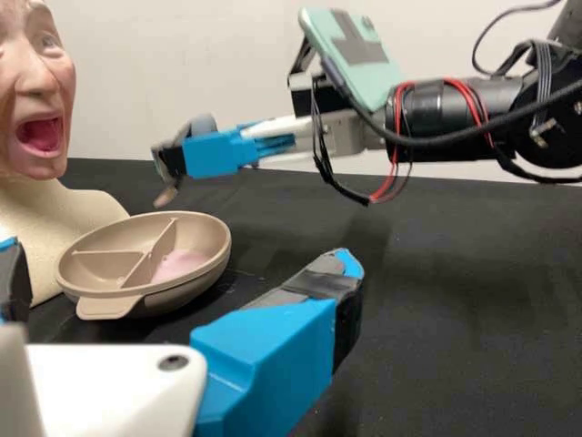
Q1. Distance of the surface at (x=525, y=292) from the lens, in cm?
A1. about 39.1 cm

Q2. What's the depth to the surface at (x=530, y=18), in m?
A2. about 0.552 m

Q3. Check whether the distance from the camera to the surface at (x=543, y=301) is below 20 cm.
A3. no

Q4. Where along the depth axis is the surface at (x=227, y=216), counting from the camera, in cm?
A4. about 57.8 cm

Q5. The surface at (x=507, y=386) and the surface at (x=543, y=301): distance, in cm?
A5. about 11.7 cm

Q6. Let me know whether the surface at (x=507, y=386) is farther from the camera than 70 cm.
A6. no

